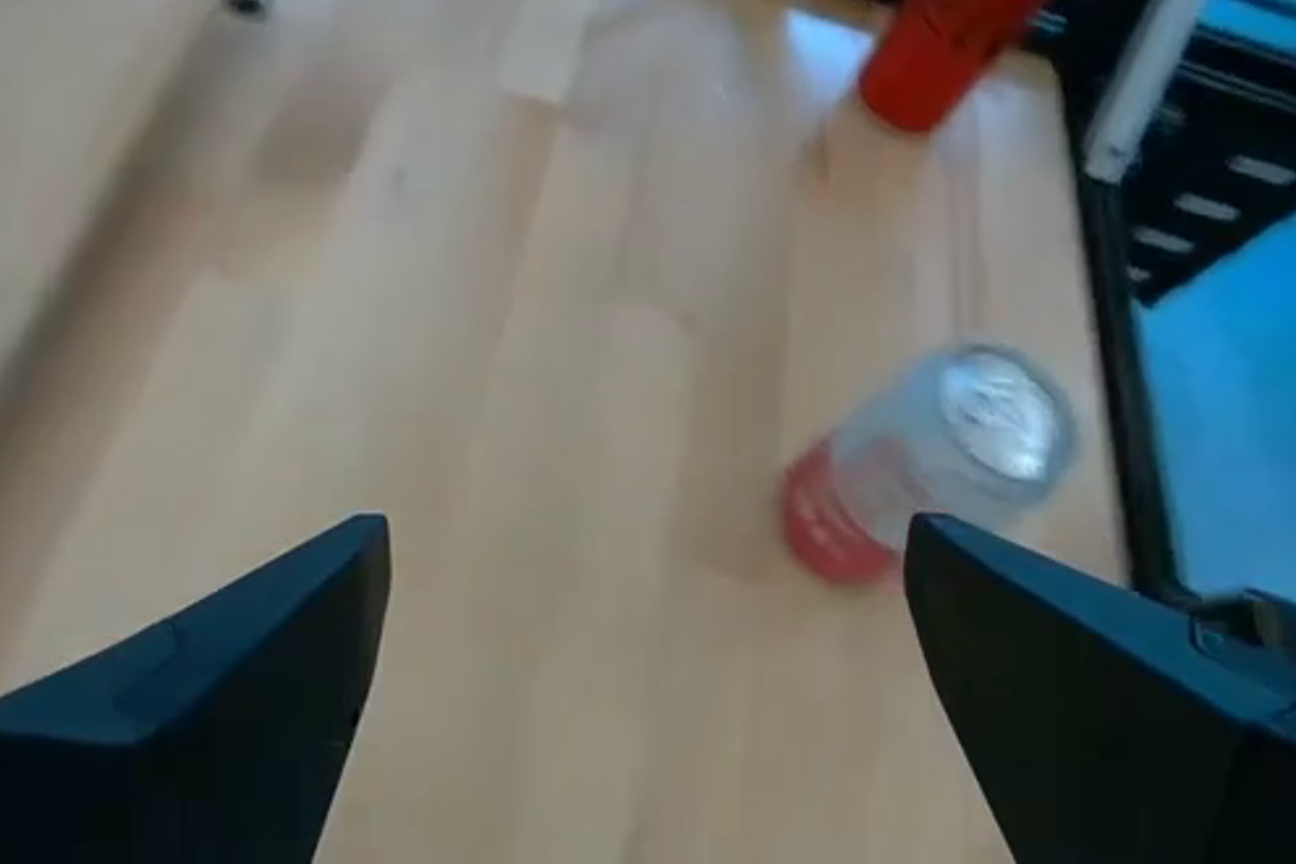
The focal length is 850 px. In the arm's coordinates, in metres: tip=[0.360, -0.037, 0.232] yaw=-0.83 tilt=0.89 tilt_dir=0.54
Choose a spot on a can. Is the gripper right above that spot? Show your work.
Can: pixel (956, 443)
Spot straight below the gripper: (442, 764)
Gap right in the picture ≈ 0.151 m
Gap up in the picture ≈ 0.088 m
Picture right, in the arm's axes = (cos(yaw), sin(yaw)) = (cos(-0.83), sin(-0.83)) = (0.675, -0.738)
Picture up, in the arm's axes = (-sin(yaw), cos(yaw)) = (0.738, 0.675)
Move = gap right × picture right + gap up × picture up = 0.151 × (0.675, -0.738) + 0.088 × (0.738, 0.675) = (0.167, -0.052) m
New position = tip + move = (0.360, -0.037) + (0.167, -0.052) = (0.527, -0.089) m
Distance to move = √(0.167² + (-0.052)²) = 0.175 m
Lined up (within 0.02 m)? 0.175 ≥ 0.02, so no
